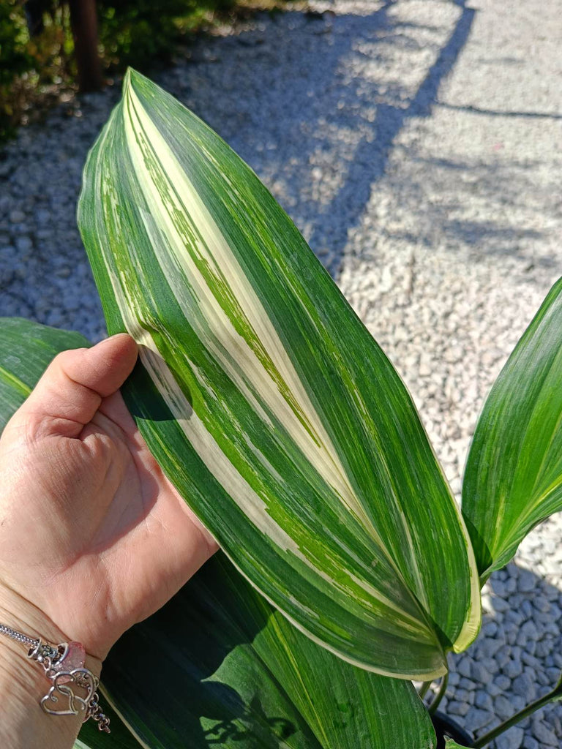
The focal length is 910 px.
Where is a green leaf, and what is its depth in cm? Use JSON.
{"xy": [271, 395], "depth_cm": 36.8}
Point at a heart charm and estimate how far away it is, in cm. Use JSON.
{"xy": [68, 693], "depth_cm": 35.2}
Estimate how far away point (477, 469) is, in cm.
38.2
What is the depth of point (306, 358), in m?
0.367
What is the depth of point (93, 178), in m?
0.387
